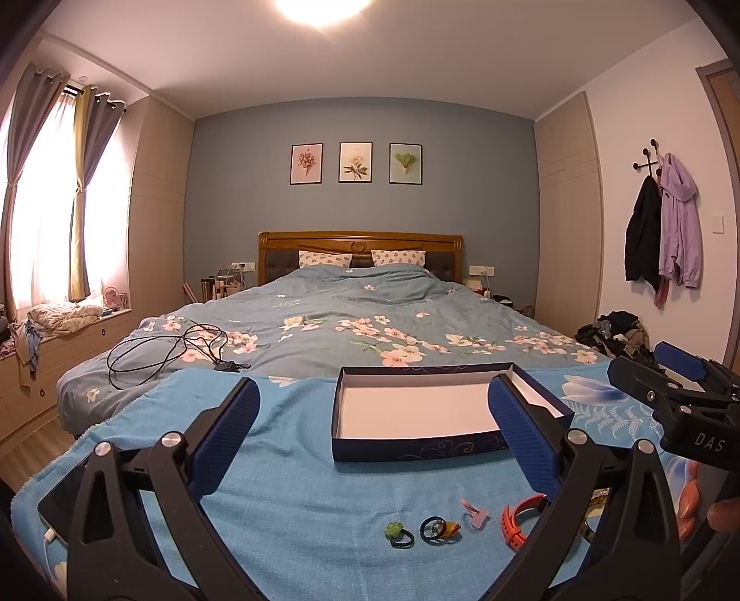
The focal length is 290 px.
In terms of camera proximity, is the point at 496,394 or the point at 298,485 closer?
the point at 496,394

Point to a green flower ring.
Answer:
[399,532]

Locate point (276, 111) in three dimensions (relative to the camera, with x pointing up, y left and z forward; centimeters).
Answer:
(182.6, 95.1, 223.9)

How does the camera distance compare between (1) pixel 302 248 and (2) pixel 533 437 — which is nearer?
(2) pixel 533 437

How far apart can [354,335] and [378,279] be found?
1.264 m

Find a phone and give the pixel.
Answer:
[59,496]

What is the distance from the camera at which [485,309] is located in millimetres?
1395

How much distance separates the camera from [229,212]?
2.399 m

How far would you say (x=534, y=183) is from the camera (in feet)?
7.717

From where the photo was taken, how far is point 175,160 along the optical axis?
2.054 metres

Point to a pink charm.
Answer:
(476,513)

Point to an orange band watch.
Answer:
(520, 517)

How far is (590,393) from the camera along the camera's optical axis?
1.167 ft

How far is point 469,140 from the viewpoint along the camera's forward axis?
229.8cm

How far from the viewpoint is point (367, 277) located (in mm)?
2065

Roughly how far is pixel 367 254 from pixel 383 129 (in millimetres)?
1187

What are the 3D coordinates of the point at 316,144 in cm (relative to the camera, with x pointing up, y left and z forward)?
(140.6, 52.5, 230.6)

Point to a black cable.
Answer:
(172, 356)

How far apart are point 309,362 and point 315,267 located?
5.233ft

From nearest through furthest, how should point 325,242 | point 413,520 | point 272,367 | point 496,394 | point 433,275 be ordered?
point 496,394 → point 413,520 → point 272,367 → point 433,275 → point 325,242

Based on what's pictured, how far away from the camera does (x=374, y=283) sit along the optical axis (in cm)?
199.2

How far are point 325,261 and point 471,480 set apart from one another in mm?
2121
